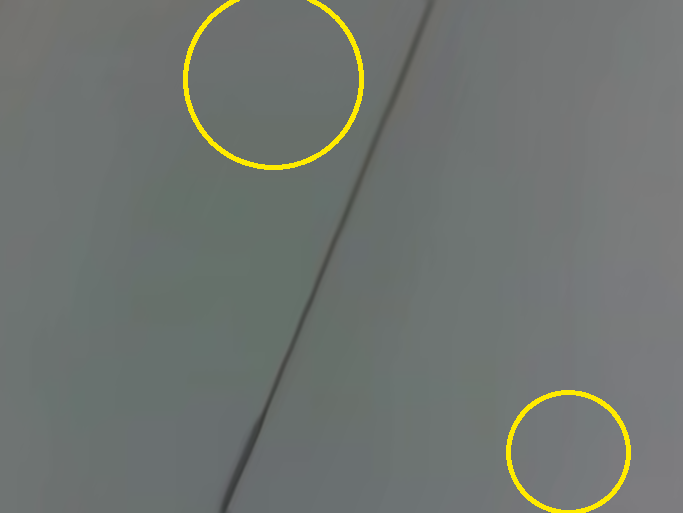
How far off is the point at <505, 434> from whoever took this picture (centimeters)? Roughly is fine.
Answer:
About 50 cm
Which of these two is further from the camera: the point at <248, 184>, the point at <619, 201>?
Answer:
The point at <248, 184>
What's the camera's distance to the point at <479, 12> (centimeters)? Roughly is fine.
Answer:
About 58 cm
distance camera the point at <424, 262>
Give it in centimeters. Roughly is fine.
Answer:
About 55 cm
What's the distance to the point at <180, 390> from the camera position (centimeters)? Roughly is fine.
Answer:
About 60 cm
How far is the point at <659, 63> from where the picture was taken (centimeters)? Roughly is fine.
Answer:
About 52 cm
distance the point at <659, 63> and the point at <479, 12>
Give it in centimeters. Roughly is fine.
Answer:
About 10 cm
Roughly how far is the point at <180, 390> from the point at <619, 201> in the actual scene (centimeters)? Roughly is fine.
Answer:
About 25 cm
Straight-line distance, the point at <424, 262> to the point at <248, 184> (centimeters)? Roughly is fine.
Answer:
About 12 cm
